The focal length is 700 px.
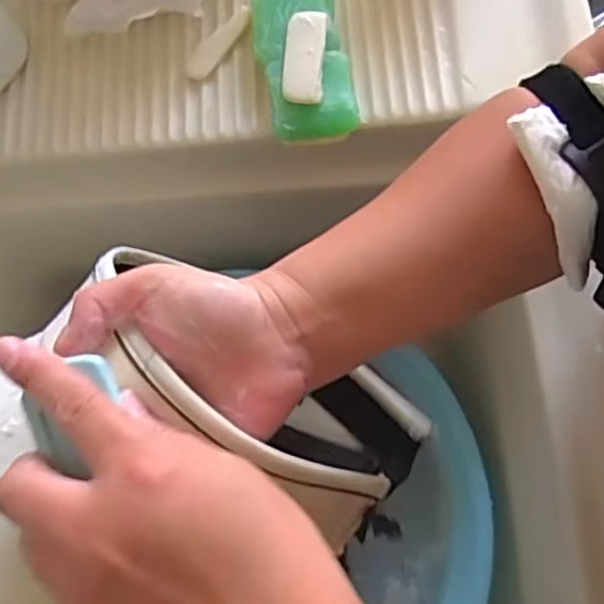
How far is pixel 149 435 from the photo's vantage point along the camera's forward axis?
10.12 inches

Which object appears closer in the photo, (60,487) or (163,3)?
(60,487)

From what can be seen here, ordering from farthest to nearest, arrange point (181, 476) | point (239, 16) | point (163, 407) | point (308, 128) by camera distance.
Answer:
point (239, 16), point (308, 128), point (163, 407), point (181, 476)

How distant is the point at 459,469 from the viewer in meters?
0.50

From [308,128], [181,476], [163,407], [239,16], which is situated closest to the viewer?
[181,476]

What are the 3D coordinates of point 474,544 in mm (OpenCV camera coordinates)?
(117, 161, 488)

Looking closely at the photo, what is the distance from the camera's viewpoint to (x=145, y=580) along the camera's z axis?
23.7 cm

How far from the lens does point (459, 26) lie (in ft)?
1.41

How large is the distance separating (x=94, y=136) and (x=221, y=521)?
277 millimetres

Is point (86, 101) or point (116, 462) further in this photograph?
point (86, 101)

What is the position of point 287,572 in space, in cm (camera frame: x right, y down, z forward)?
(-0.4, 8.7, 23.9)

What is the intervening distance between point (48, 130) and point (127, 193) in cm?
6.4

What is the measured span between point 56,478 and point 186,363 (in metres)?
0.07

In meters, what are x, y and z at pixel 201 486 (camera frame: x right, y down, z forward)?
(-0.034, 0.061, 0.246)

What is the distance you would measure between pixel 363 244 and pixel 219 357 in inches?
3.06

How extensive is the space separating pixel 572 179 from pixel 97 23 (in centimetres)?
30.7

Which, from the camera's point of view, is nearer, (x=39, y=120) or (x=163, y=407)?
(x=163, y=407)

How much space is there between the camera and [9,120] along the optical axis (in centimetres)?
44.5

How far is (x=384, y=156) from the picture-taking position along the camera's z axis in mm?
446

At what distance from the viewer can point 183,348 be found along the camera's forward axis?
29.4 centimetres

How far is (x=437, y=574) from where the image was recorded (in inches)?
20.16

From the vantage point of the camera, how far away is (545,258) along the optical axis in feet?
1.05

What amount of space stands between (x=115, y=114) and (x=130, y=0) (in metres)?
0.07
